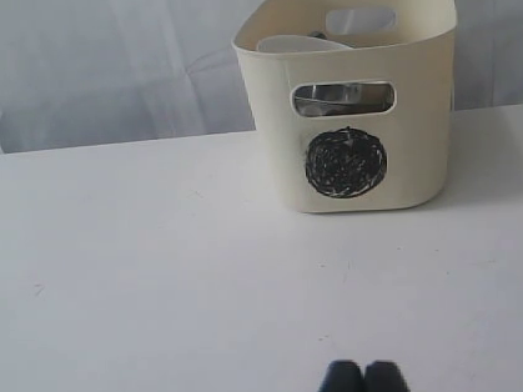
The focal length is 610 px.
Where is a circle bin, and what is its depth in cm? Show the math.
Position in the image: (355, 157)
Edges: (251, 105), (451, 89)
Span in pixels = sqrt((451 - 251)^2 + (105 - 89)^2) = 201 px
Actual span: about 15.7 cm
Depth = focal length * actual span / span in pixels = 610 * 15.7 / 201 = 47.6 cm
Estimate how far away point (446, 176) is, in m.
0.544
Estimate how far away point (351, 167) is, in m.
0.498
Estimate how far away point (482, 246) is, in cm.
46.9
